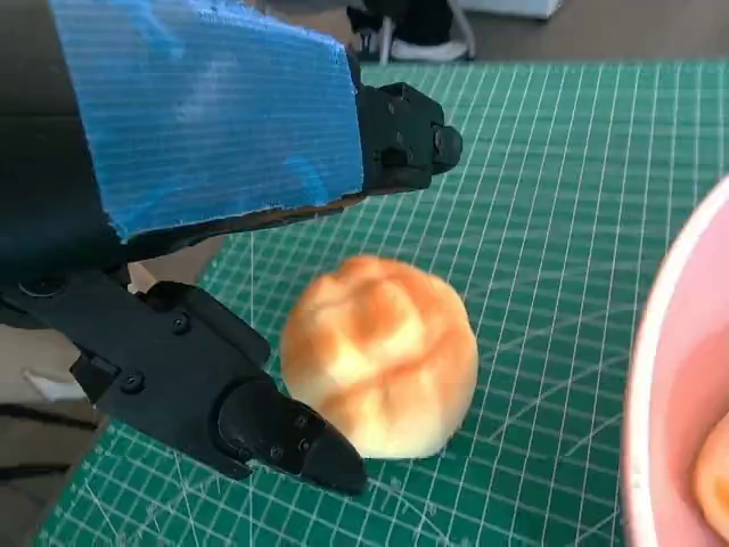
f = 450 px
Camera-to-round bun at pixel (382, 356) range? Answer in a sentence. Answer: The round bun at pixel (382, 356) sits 14.5 centimetres from the camera.
Find the distance between point (573, 334) and the camera. Answer in a sentence. Answer: Point (573, 334) lies at roughly 17.8 centimetres from the camera.
Point (490, 484) — depth? Answer in a sentence. Answer: In this image, the depth of point (490, 484) is roughly 15.7 centimetres.
